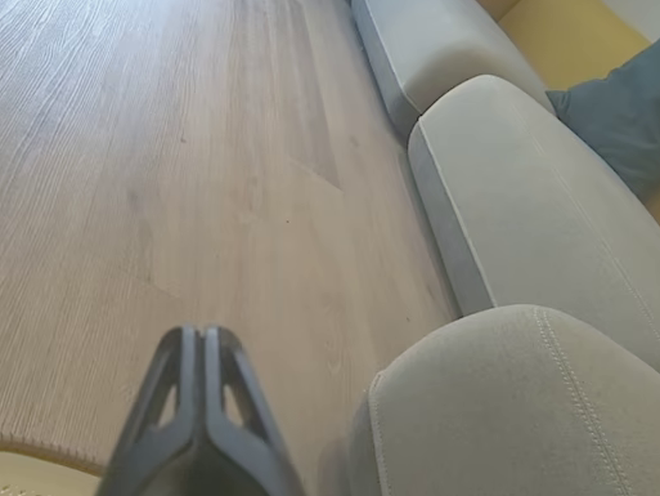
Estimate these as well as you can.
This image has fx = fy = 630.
Operator: Judging by depth only, is the dark blue pillow seen at column 659, row 108 nearer to the viewer than pixel column 366, row 226? (Y/N)
Robot: N
Operator: Judging by depth only, is pixel column 429, row 199 nearer to the viewer than pixel column 75, row 123? (Y/N)
Robot: N
Operator: Judging by depth only, is pixel column 57, row 251 nearer to the viewer than pixel column 494, row 128? (Y/N)
Robot: Y
Operator: Judging by depth only, is pixel column 511, row 251 nearer to the viewer than pixel column 12, row 62? (Y/N)
Robot: N
Operator: How far is pixel column 75, row 123 to pixel column 429, row 199, in feet? A rough figure will do.
Robot: about 3 feet
Operator: Could you tell me how far apart pixel column 366, row 226 and the dark blue pillow seen at column 659, row 108 really are, in feet? A rough figure will do.
Robot: about 3 feet
